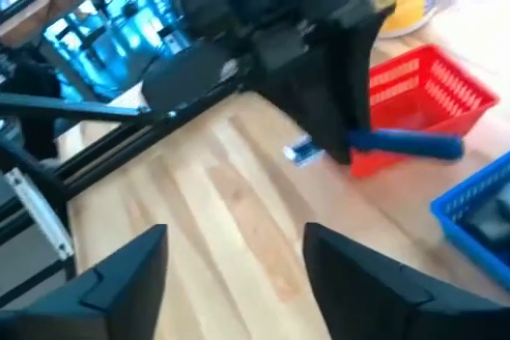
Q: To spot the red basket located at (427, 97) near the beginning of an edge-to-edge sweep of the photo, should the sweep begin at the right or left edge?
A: Right
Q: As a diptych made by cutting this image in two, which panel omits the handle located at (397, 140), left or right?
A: Left
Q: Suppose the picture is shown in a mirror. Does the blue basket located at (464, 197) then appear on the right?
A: No
